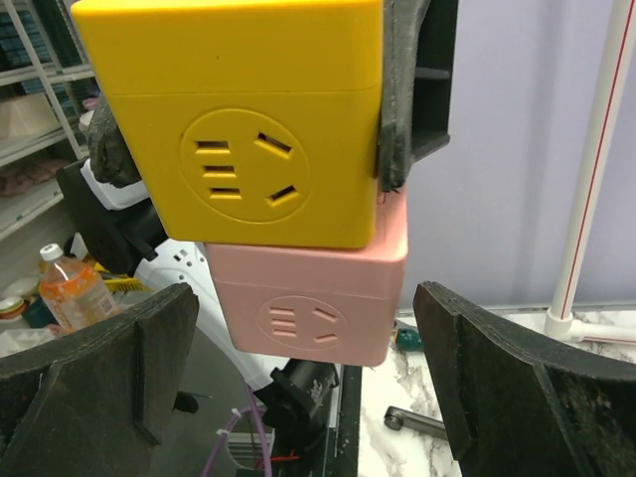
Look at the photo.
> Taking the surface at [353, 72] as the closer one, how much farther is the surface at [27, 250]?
I'd say 211.3 centimetres.
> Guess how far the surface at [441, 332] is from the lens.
I'd estimate 12.0 centimetres.
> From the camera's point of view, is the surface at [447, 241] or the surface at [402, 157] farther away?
The surface at [447, 241], by depth.
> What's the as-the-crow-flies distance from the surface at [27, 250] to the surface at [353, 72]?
Roughly 269.4 centimetres.
